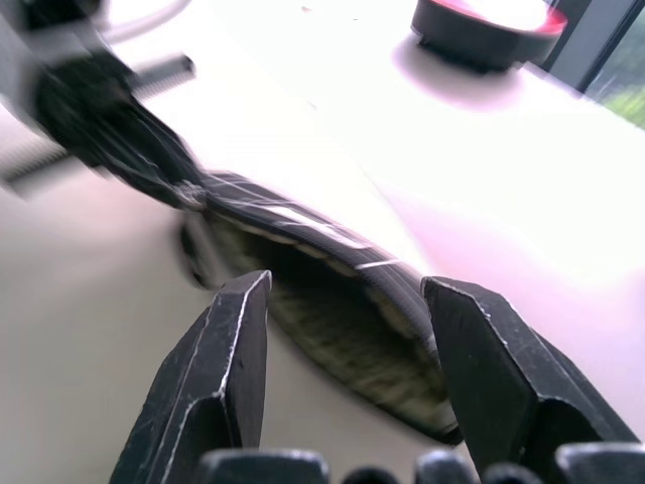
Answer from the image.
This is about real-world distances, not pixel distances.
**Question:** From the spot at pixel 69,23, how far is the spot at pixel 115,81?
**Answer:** Approximately 0.033 m

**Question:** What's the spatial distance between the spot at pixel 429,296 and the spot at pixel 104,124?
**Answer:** Approximately 0.183 m

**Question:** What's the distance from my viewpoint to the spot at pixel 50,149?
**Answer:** Approximately 0.206 m

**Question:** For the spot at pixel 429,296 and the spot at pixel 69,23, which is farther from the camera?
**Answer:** The spot at pixel 69,23

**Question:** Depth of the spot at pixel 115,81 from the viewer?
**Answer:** Approximately 0.195 m

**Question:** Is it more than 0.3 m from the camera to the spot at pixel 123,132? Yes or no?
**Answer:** No

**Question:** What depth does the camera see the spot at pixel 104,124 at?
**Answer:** Approximately 0.198 m

